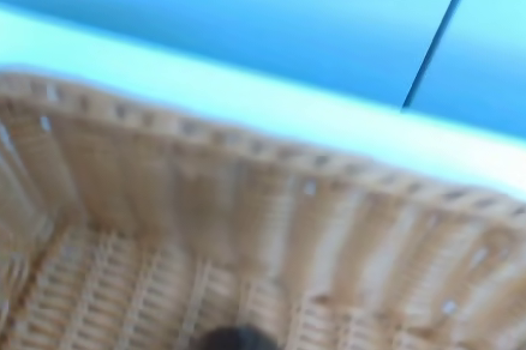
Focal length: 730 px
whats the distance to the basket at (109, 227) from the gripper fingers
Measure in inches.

About 8.9 inches

